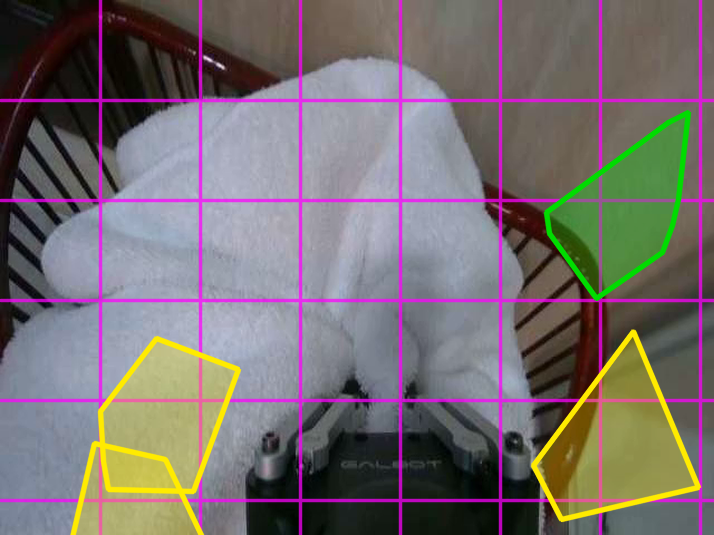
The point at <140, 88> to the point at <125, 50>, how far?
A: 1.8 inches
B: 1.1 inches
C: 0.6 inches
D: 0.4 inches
B
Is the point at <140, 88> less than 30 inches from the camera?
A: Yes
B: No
A
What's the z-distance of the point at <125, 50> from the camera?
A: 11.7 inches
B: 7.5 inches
A
